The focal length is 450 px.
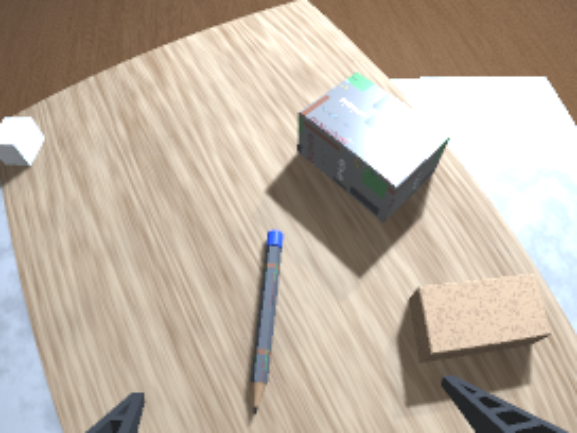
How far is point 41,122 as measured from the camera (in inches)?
13.52

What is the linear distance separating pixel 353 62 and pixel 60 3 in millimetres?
1658

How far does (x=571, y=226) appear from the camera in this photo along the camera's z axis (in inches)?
11.75

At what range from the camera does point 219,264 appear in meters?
0.278

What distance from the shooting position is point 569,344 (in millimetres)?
254

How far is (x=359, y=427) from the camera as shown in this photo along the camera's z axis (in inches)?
9.05

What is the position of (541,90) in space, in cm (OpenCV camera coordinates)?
(23.9, -12.3, 36.9)

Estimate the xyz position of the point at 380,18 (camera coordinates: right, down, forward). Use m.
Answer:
(0.321, -0.666, 1.396)

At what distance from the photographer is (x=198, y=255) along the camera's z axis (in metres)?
0.281

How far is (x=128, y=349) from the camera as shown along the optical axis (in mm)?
249

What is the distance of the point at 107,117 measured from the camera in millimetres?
342
